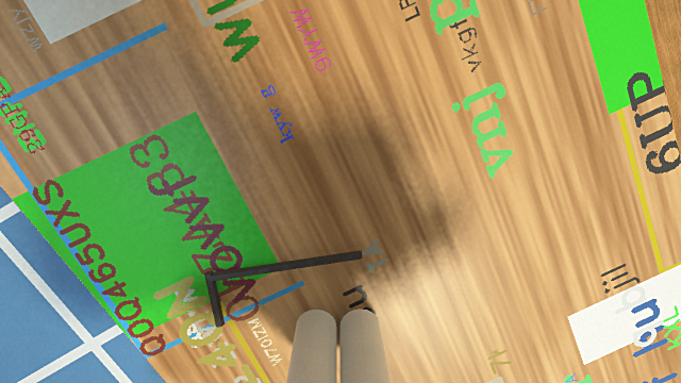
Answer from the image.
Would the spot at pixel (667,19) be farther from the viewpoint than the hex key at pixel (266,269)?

Yep.

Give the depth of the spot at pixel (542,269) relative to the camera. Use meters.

0.140 m.

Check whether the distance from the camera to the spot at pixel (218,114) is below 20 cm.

Yep.

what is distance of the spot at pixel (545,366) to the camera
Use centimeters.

15.0 cm.

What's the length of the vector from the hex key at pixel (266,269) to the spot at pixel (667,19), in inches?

49.8 in.

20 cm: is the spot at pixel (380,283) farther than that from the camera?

Nope.

